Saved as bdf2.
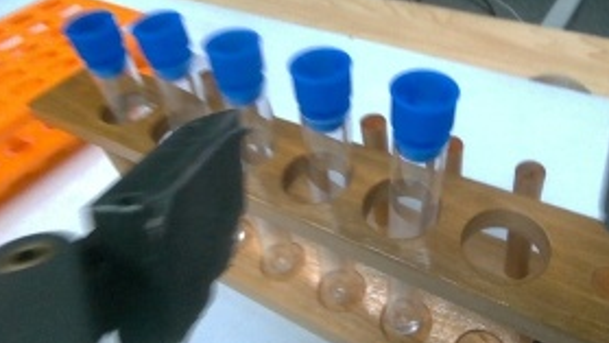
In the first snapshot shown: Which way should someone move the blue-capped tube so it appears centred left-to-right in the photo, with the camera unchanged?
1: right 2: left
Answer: 1
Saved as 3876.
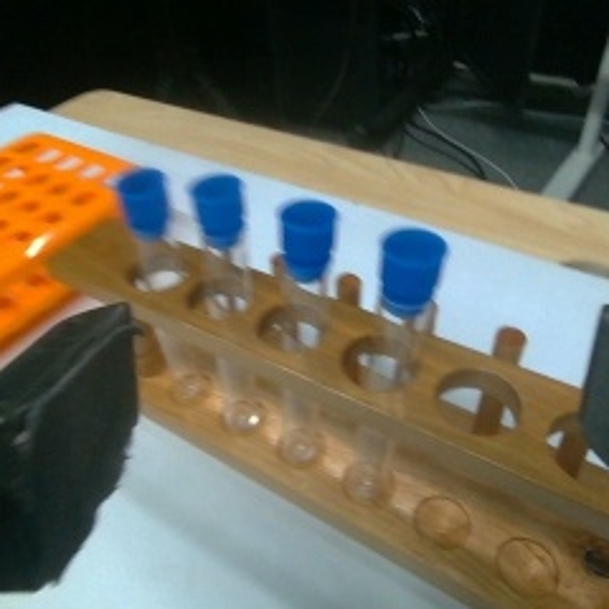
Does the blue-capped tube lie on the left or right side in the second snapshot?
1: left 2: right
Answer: 2
